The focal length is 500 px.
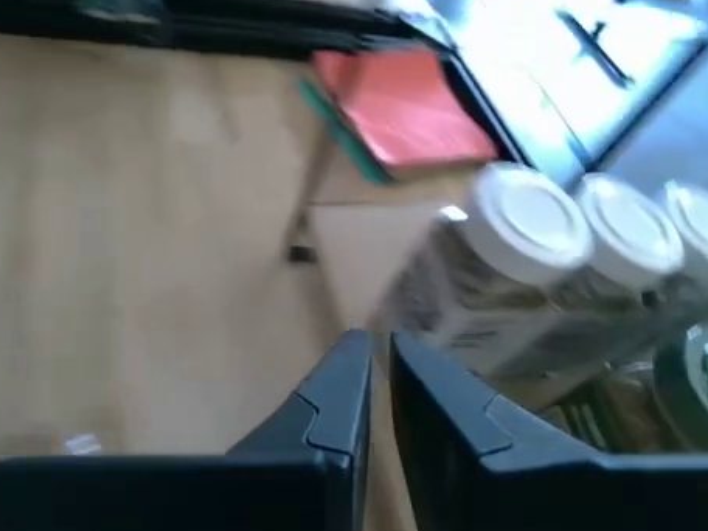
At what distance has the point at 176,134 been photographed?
1.156 ft

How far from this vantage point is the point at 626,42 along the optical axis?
9.234ft

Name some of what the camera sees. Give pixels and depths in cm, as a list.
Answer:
- white tops (530, 224): 17.1 cm

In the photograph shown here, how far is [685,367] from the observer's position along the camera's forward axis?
0.160 meters

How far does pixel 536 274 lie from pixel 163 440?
18.4cm

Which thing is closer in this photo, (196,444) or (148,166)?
(196,444)

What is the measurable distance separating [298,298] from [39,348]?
140mm

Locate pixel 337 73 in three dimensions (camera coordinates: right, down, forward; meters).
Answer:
(-0.014, -0.163, 0.427)

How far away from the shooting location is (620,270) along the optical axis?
0.185 meters

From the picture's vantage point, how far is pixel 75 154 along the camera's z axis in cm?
31.4

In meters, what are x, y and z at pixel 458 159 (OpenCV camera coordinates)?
(0.086, -0.088, 0.420)

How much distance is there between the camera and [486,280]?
17.7cm

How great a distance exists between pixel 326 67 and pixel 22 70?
0.749 ft

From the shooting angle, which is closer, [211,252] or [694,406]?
[694,406]

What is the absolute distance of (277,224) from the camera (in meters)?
0.335

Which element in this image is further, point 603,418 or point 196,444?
point 196,444

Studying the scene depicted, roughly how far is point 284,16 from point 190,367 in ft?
1.154

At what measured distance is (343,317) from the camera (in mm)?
255
